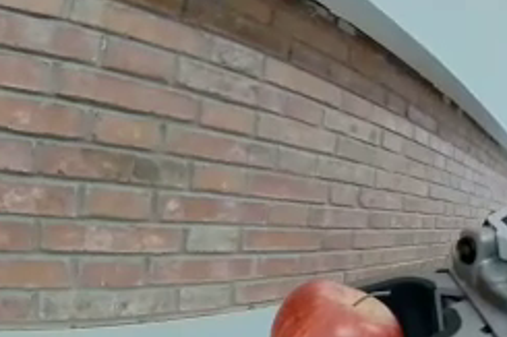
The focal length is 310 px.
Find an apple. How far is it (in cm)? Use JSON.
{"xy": [334, 321], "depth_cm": 15.4}
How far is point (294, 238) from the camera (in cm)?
72.6
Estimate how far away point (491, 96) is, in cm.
106.0
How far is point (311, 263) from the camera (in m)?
0.775
